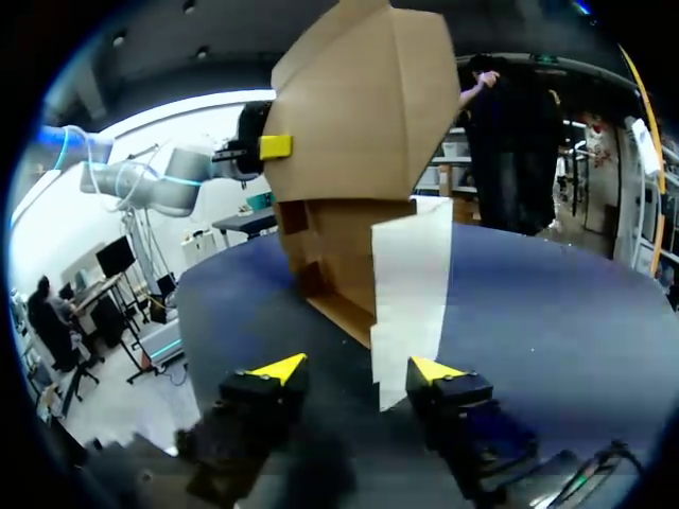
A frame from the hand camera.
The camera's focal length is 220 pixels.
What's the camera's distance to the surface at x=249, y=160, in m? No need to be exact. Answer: 0.25 metres.
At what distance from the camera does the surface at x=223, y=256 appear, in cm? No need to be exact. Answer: 62 centimetres.
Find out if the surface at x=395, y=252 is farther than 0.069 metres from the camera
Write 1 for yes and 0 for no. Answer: 1
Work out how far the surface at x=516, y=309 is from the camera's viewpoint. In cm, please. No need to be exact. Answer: 22 centimetres.
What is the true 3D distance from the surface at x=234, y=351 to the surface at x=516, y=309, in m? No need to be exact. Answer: 0.35 metres.
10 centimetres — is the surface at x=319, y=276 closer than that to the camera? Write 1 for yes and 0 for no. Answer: 0
